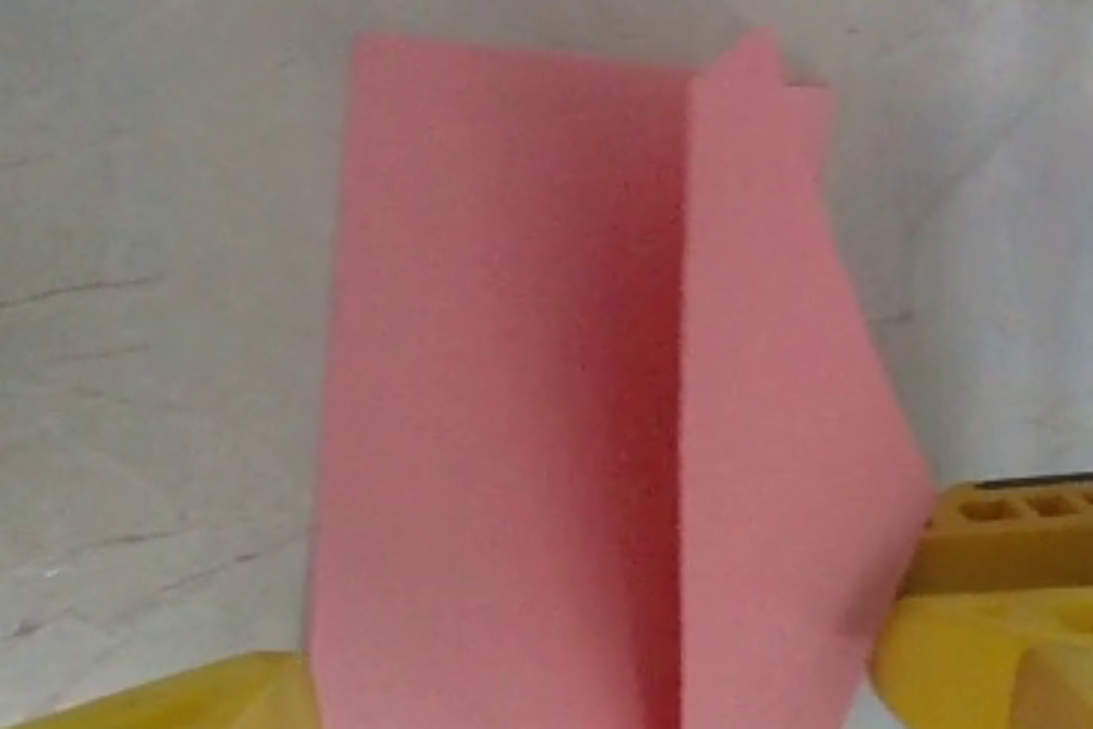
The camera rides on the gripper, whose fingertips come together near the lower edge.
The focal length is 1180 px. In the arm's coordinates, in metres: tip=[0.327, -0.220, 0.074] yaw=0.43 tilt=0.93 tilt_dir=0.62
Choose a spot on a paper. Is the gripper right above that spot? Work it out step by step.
Paper: pixel (553, 392)
Spot straight below the gripper: (249, 510)
Error right in the picture ≈ 0.043 m
Error up in the picture ≈ 0.000 m
Picture right, in the arm's axes = (cos(yaw), sin(yaw)) = (cos(0.43), sin(0.43)) = (0.909, 0.417)
Picture up, in the arm's axes = (-sin(yaw), cos(yaw)) = (-0.417, 0.909)
Move = error right × picture right + error up × picture up = 0.043 × (0.909, 0.417) + 0.000 × (-0.417, 0.909) = (0.039, 0.018) m
Target = tip + move = (0.327, -0.220) + (0.039, 0.018) = (0.366, -0.202) m
Length of the move = √(0.039² + 0.018²) = 0.043 m
Lined up (within 0.02 m)? 0.043 ≥ 0.02, so no
